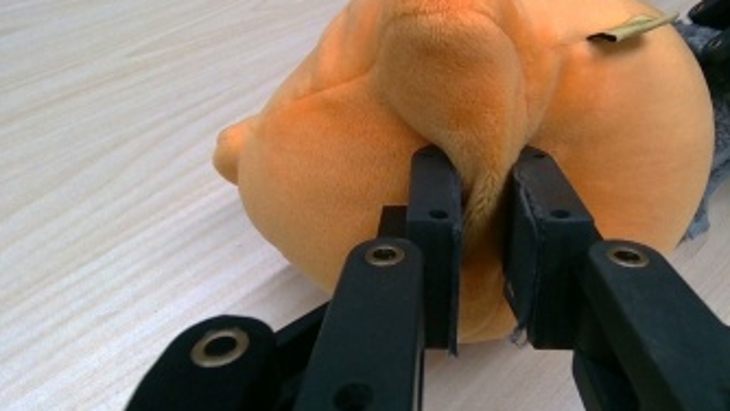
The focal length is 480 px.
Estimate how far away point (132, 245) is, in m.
0.182
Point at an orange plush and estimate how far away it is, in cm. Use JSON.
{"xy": [455, 64], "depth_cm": 8.6}
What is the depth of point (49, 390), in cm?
14.8
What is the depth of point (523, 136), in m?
0.097
